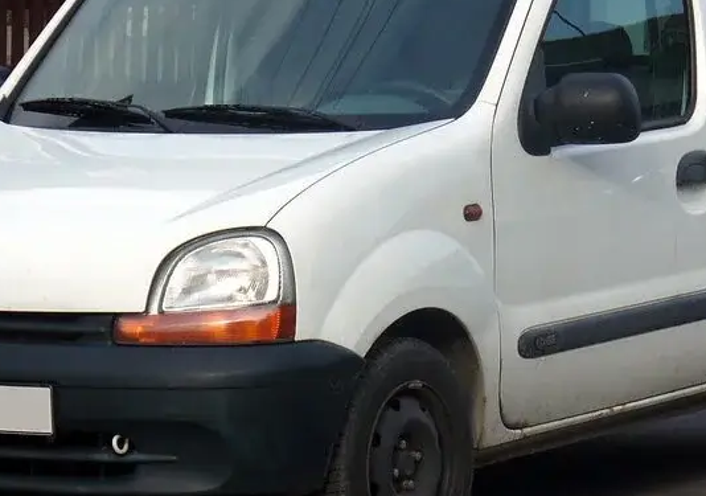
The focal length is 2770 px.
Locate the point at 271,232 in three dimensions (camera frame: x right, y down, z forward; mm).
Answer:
(-191, -37, 6502)

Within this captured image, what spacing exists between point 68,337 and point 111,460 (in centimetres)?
31

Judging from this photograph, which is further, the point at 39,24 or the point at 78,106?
the point at 39,24

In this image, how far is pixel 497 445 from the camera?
23.8 feet

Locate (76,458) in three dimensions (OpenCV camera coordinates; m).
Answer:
(-0.65, 0.50, 6.56)

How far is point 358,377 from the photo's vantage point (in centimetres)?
665

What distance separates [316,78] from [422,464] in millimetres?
1119

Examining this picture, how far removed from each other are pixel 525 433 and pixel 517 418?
0.08 meters

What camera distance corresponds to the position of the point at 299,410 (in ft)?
21.3

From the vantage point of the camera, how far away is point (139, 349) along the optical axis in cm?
647

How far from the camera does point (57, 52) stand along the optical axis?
799 cm

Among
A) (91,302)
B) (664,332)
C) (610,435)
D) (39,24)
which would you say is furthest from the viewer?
(39,24)

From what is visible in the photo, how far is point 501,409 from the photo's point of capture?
7176 millimetres

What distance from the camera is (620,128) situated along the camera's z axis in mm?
7217

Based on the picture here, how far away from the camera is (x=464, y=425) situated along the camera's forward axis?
703 cm

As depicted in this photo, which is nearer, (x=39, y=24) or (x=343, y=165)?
(x=343, y=165)

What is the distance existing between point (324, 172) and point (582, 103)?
81 cm

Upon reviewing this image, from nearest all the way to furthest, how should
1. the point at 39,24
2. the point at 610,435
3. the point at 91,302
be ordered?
the point at 91,302, the point at 610,435, the point at 39,24

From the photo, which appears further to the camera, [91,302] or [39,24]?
[39,24]

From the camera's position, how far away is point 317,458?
6.57 metres

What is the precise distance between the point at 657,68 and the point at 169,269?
194 centimetres

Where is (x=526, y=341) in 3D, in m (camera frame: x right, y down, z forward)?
(0.45, 0.24, 7.20)

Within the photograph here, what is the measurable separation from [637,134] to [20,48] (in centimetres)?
657
